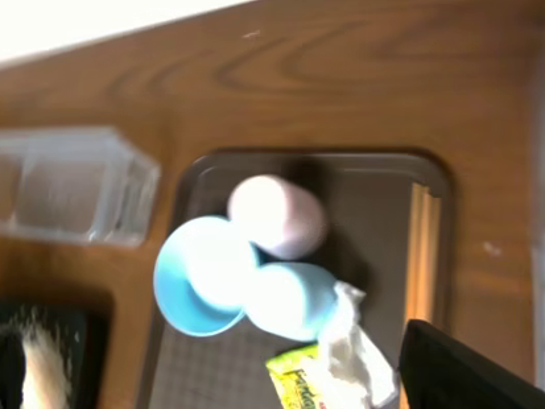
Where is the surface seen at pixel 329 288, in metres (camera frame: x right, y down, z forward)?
(0.048, 0.074, 0.387)

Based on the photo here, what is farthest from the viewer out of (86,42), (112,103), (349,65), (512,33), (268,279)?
(86,42)

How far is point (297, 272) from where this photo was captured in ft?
1.178

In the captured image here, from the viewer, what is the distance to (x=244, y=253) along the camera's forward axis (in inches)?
17.77

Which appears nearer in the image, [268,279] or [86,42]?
[268,279]

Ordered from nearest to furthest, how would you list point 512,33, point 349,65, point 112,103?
point 512,33 → point 349,65 → point 112,103

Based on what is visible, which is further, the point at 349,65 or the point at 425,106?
the point at 349,65

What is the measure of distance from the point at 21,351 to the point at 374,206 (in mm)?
375

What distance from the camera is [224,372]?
44.6 cm

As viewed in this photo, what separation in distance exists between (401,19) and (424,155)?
6.11 inches

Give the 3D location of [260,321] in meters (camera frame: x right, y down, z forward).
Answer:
(-0.011, 0.098, 0.361)

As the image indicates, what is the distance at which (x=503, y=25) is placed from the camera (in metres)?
0.430

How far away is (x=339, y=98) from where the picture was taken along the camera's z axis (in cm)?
47.6

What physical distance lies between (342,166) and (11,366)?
15.61 inches

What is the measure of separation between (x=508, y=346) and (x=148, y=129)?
46.7cm

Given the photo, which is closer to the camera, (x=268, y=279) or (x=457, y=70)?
(x=268, y=279)

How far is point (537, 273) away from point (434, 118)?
161mm

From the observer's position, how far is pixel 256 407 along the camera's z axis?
1.394ft

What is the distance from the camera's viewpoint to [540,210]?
0.381 metres

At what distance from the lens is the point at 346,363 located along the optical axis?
38.1 centimetres

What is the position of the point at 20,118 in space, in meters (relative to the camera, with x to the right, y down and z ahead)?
(-0.448, -0.154, 0.706)

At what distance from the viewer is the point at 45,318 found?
55.8 centimetres

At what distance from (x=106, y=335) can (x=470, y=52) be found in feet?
1.676
